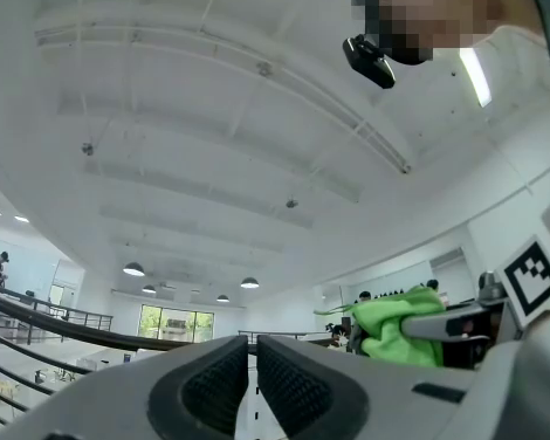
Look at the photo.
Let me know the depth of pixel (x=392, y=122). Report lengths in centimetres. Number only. 220.5
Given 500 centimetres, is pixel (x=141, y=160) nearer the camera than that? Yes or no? Yes
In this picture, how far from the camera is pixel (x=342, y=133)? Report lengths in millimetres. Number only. 2553
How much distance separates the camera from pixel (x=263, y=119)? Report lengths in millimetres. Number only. 2369
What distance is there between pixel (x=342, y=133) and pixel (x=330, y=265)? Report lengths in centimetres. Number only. 280.4
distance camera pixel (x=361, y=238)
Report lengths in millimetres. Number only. 3630
